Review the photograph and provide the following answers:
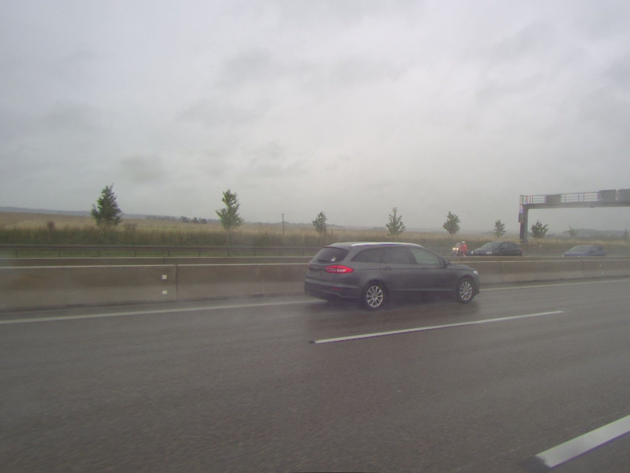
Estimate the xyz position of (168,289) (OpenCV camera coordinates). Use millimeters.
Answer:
(-3461, 1211, 9425)

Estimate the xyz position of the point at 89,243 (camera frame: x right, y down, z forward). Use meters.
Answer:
(-13.65, 0.41, 24.34)

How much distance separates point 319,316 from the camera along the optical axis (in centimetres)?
759

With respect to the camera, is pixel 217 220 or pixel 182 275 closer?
pixel 182 275

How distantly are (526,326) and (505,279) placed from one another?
8892 millimetres

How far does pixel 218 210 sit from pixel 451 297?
97.1 ft

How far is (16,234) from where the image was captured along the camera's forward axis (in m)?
25.5

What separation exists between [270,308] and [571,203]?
47.4m

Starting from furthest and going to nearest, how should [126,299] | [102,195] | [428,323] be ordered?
[102,195]
[126,299]
[428,323]

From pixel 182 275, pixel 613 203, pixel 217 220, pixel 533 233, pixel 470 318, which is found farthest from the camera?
pixel 533 233

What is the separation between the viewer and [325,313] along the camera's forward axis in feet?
25.1

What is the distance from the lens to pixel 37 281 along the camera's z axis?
27.3 ft

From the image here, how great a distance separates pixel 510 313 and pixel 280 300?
4691 mm

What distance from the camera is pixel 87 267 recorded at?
865 centimetres

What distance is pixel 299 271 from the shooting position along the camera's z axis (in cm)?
746

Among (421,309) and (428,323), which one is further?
(421,309)

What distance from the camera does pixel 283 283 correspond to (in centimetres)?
737

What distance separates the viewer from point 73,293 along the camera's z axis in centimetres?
849

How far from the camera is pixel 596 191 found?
135ft

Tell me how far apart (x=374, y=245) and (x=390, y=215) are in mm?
9567

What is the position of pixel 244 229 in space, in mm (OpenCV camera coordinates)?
(-5853, -531, 32804)

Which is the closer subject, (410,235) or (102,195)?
(102,195)

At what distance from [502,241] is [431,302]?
44553 mm
